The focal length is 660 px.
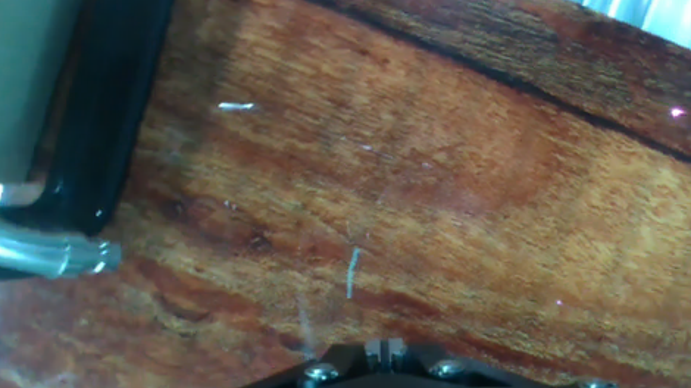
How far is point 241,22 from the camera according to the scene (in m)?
0.28

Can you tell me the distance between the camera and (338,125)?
0.27 meters

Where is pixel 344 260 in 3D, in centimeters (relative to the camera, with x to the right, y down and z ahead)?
(0.0, 2.8, 27.6)

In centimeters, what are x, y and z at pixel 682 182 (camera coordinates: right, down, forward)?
(13.5, -0.4, 25.8)

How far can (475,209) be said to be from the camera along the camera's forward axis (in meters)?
0.27

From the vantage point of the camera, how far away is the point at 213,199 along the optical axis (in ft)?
0.93

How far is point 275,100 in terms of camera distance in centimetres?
27.7

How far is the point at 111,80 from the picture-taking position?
0.28m

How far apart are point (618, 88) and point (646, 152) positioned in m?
0.03

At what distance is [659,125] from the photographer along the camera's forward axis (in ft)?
0.85

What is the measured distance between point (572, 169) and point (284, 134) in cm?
11.9

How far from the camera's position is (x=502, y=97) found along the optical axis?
10.43 inches

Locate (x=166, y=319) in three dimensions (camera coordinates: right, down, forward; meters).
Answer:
(-0.074, 0.052, 0.286)

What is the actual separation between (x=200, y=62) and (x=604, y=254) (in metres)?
0.18

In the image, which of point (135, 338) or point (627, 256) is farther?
point (135, 338)

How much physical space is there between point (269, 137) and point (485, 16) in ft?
0.33

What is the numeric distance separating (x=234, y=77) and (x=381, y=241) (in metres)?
0.09

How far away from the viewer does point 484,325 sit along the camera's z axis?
270mm

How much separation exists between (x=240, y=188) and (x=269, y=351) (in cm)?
6.9

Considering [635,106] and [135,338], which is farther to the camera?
[135,338]

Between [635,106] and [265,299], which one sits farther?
[265,299]
